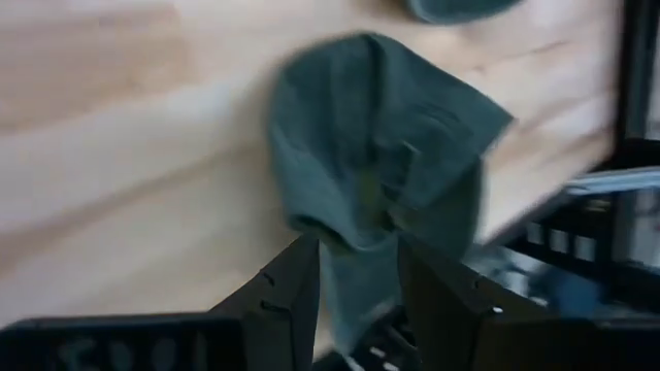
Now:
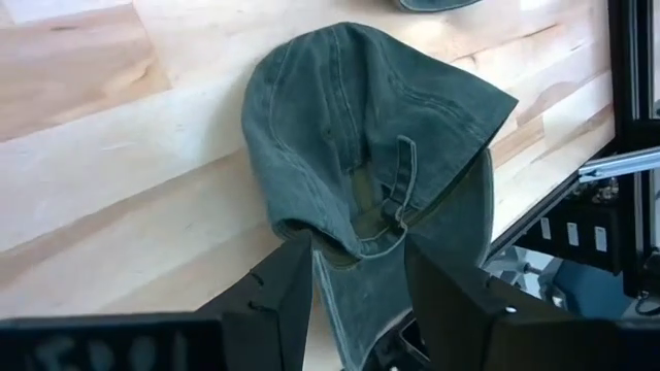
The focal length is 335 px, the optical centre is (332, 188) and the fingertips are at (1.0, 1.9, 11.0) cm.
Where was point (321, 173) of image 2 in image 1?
[330, 173]
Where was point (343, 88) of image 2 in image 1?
[357, 94]
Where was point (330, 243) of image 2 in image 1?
[332, 235]
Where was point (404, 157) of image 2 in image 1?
[406, 162]
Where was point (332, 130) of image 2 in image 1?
[343, 132]
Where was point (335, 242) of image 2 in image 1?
[337, 235]
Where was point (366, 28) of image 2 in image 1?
[384, 39]
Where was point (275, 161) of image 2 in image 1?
[292, 162]
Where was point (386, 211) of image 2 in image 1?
[384, 209]
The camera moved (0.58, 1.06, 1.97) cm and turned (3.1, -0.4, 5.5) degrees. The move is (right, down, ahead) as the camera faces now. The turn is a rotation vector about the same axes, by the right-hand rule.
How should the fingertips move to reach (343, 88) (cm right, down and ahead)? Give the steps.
Same point in image 1: (357, 94)
Lens distortion: small
Corrected for the turn = (357, 94) rotated by (-3.1, 0.4, -5.5) degrees = (351, 111)
Shift in y = 111 − 88 = 23 px
Pixels from centre = 111 − 188 = -77 px
Depth = (focal length × move down − pixels from centre × move ahead) / shift = (335 × 1.06 − (-77) × 1.97) / 23 = (355.1 − (-151.69)) / 23 = 506.79 / 23 = 22.0 cm
Right of the camera = (x − centre x) × depth / focal length = (343 − 332) × 22.0 / 335 = 0.7 cm
Down from the camera = (y − centre y) × depth / focal length = (88 − 188) × 22.0 / 335 = -6.6 cm
From the fingertips = (right, down, depth) − fingertips = (0.7, -6.6, 22.0) − (1.0, 1.9, 11.0) = (-0.3, -8.5, 11.0) cm
Between the fingers? no
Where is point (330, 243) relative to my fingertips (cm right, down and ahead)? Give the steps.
Same point in image 1: (332, 235)
Lens distortion: small
Corrected for the turn = (332, 235) rotated by (-3.1, 0.4, -5.5) degrees = (340, 253)
Shift in x = 340 − 330 = 10 px
Pixels from centre = 340 − 332 = 8 px
Depth = (focal length × move right − pixels from centre × move ahead) / shift = (335 × 0.58 − 8 × 1.97) / 10 = (194.3 − 15.76) / 10 = 178.54 / 10 = 17.9 cm
Right of the camera = (x − centre x) × depth / focal length = (330 − 332) × 17.9 / 335 = -0.1 cm
Down from the camera = (y − centre y) × depth / focal length = (243 − 188) × 17.9 / 335 = 2.9 cm
From the fingertips = (right, down, depth) − fingertips = (-0.1, 2.9, 17.9) − (1.0, 1.9, 11.0) = (-1.1, 1.0, 6.9) cm
Between the fingers? no
